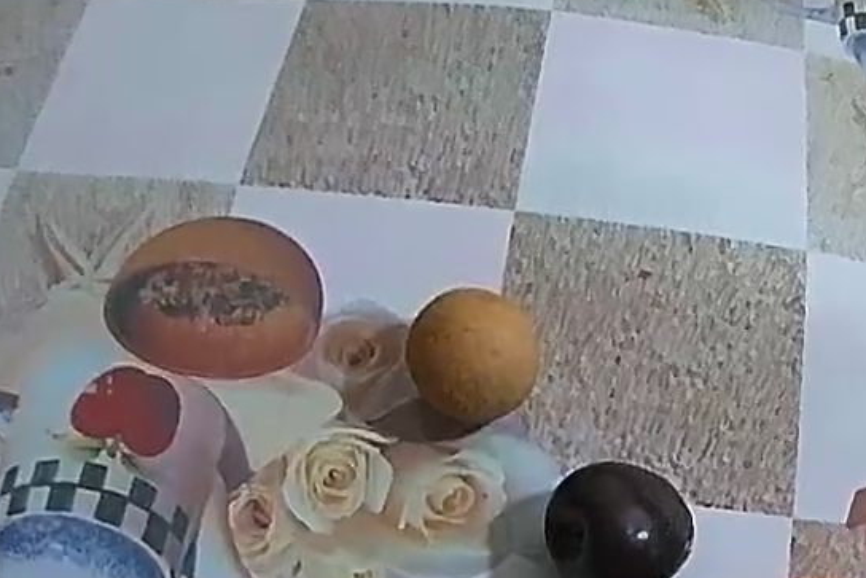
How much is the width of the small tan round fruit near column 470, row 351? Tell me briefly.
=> Around 26 millimetres across.
